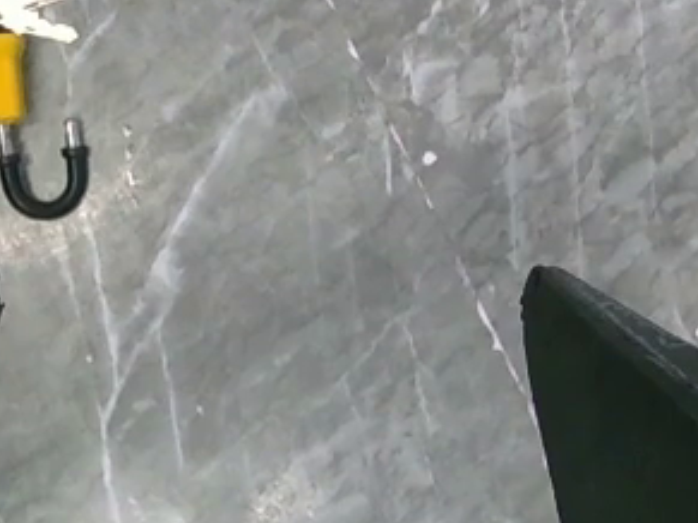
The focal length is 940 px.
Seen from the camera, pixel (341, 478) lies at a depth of 0.40 m.
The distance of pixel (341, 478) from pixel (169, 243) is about 0.12 m.
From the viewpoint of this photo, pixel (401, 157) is 0.40 m away.
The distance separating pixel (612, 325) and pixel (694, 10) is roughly 0.35 m.
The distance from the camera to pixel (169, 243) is 0.39 m.
